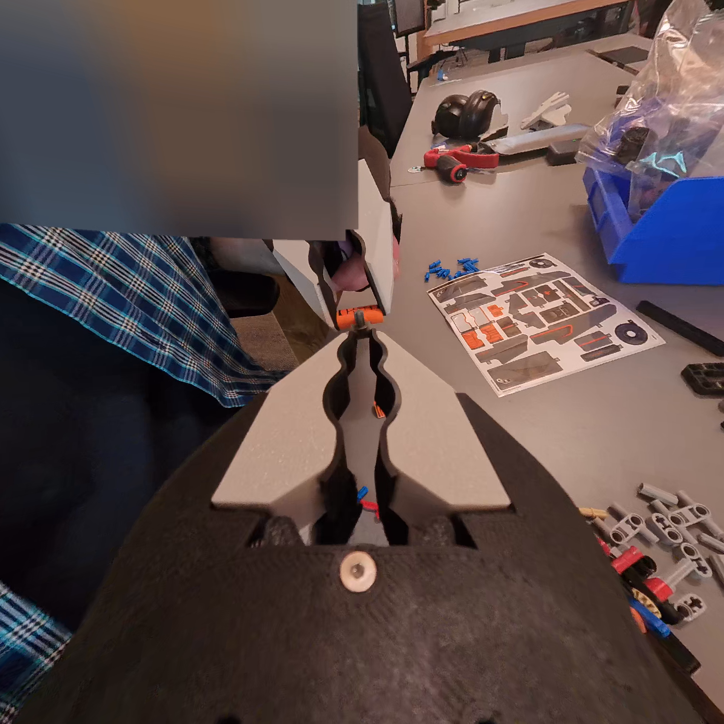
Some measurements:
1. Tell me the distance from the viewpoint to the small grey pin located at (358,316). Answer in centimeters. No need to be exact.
15 centimeters
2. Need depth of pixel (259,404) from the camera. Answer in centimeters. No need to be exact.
9 centimeters
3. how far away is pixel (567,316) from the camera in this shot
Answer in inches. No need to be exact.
11 inches
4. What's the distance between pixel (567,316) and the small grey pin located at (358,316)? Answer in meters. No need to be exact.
0.24 meters
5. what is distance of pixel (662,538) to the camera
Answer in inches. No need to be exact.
7 inches
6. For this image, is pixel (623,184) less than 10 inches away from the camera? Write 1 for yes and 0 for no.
0
